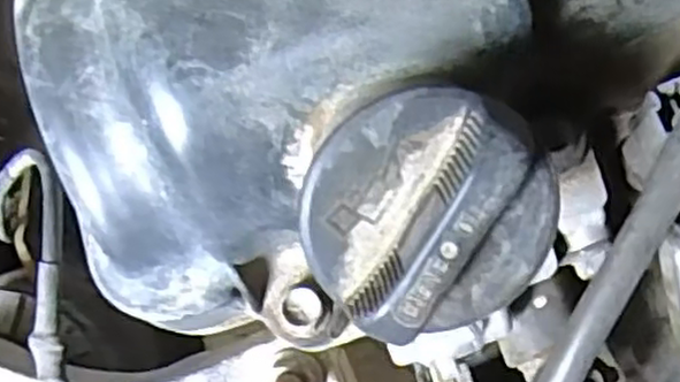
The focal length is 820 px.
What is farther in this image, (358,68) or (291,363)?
(291,363)

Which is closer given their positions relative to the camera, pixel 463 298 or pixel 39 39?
pixel 463 298

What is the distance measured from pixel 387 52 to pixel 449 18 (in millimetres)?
14

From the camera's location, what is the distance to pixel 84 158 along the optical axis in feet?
0.586

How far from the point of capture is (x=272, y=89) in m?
0.163

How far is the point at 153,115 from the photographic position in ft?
0.546

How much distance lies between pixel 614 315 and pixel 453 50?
0.067m

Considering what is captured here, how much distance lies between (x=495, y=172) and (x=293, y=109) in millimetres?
50

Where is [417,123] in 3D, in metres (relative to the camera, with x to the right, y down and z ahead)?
(0.014, -0.012, 0.142)

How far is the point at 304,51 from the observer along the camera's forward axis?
16.1cm

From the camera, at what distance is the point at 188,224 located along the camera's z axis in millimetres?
183

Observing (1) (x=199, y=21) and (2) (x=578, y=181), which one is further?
(2) (x=578, y=181)

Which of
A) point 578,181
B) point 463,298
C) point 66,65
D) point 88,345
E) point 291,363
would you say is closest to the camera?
point 463,298

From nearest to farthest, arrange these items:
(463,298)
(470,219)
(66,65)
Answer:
(470,219) < (463,298) < (66,65)

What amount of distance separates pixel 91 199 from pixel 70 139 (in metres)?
0.014

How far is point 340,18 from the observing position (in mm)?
159

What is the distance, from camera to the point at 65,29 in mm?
179

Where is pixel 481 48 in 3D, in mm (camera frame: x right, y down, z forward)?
(28, -29, 163)

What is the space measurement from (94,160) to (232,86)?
0.037 m

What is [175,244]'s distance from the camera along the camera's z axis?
187mm

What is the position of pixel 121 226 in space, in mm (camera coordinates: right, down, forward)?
(-47, 8, 184)

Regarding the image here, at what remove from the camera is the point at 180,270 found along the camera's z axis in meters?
0.191

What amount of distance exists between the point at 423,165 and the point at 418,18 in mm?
32
